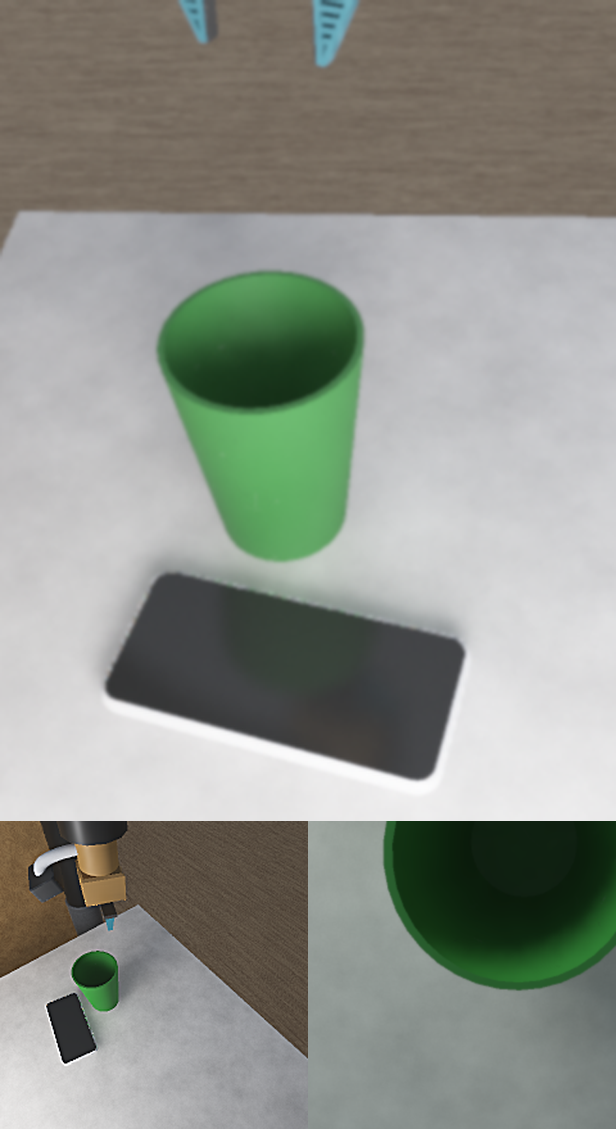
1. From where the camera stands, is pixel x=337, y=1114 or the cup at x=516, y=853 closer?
The cup at x=516, y=853.
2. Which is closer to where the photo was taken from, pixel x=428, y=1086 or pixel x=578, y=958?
Pixel x=578, y=958.
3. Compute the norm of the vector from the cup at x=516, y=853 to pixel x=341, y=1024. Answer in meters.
0.142 metres.
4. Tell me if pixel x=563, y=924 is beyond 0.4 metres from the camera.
No.
